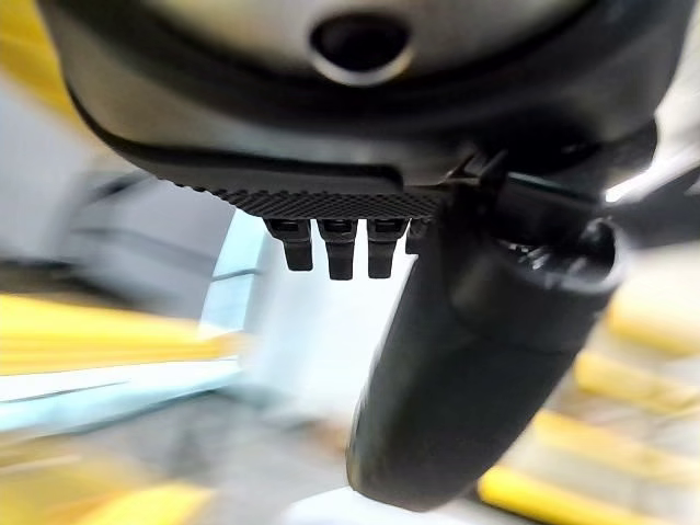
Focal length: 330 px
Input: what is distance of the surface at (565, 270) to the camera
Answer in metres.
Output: 0.060 metres.
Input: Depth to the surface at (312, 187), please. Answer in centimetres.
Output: 7.2 centimetres.
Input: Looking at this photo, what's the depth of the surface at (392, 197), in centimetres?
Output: 7.7 centimetres.
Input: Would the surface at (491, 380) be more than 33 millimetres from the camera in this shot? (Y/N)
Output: Y.
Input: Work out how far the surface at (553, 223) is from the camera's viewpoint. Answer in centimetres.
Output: 6.0 centimetres.
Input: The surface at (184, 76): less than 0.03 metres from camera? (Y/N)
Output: N.
